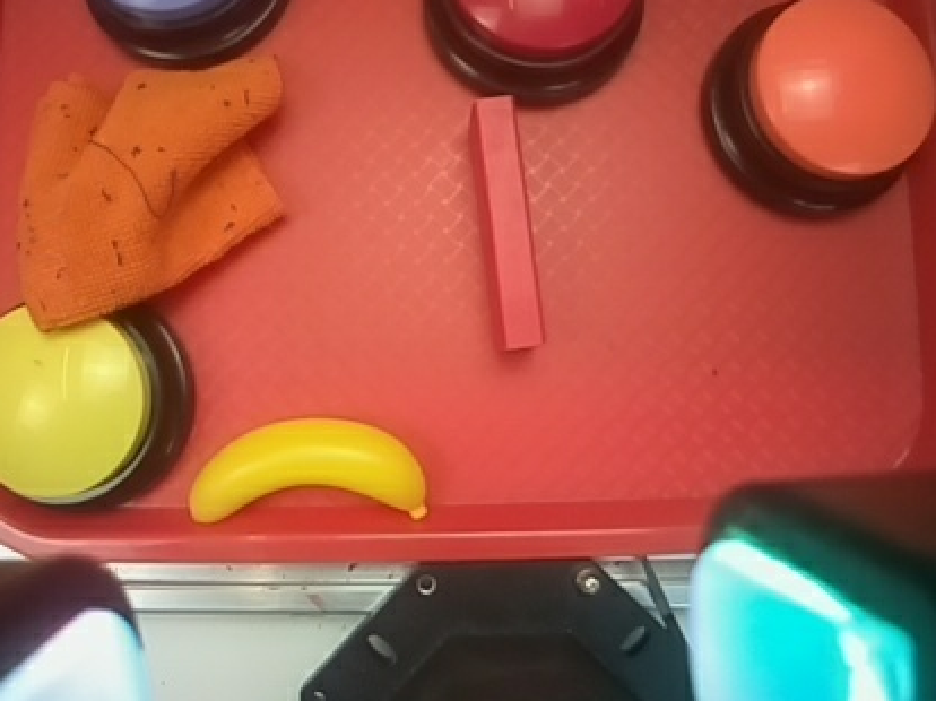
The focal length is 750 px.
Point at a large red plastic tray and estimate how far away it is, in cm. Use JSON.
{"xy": [735, 342], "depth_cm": 31.1}
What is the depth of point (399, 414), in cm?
31.1
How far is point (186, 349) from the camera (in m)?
0.31
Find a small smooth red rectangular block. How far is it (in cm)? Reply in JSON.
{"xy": [505, 222], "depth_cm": 29.7}
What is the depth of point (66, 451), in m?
0.28
